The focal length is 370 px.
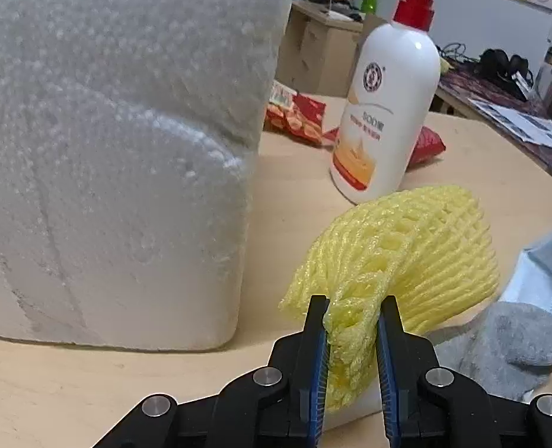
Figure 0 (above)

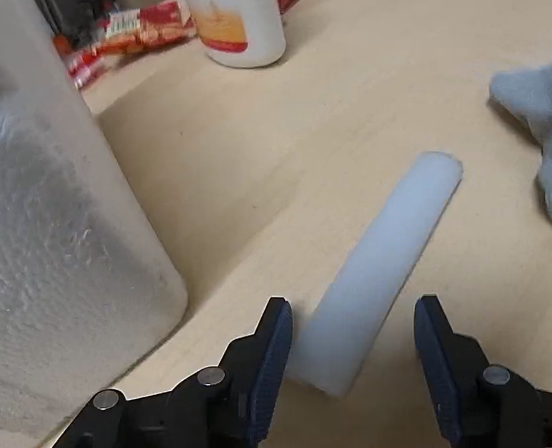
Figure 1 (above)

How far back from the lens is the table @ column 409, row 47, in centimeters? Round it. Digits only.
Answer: 22
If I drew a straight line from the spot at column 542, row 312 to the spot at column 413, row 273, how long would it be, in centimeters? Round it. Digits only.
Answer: 6
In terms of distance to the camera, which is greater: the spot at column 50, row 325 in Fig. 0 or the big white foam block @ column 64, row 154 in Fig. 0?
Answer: spot at column 50, row 325 in Fig. 0
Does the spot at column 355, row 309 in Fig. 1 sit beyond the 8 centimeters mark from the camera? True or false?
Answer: true
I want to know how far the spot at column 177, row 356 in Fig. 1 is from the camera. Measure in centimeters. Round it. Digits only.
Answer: 14
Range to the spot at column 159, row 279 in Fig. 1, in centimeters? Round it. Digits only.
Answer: 12
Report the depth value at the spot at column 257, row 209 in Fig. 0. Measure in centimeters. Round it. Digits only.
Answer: 26
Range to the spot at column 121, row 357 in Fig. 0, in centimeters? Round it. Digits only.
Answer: 16
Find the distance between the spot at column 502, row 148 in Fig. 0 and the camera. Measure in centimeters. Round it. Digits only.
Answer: 47
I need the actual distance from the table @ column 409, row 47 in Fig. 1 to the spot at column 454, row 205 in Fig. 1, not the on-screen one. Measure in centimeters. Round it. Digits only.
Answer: 14
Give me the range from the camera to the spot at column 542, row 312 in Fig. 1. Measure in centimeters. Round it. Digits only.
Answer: 11
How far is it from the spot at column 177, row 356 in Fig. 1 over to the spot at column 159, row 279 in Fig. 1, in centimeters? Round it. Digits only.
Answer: 4
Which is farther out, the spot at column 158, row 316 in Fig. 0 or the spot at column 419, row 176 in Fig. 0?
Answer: spot at column 419, row 176 in Fig. 0
